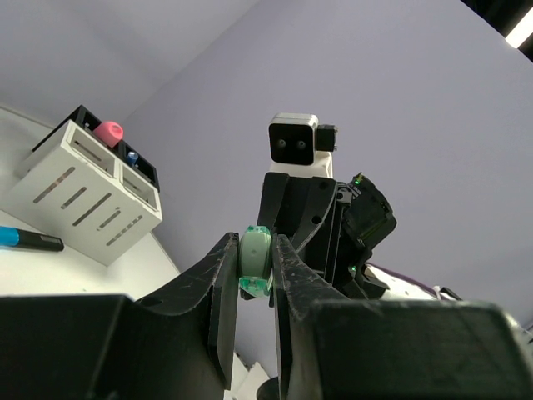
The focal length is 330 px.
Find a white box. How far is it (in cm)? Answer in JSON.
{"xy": [77, 193], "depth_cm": 46.8}
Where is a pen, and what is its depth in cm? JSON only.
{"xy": [12, 237], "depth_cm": 40.6}
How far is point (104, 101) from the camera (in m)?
0.813
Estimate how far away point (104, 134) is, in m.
0.568
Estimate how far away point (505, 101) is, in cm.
73.5
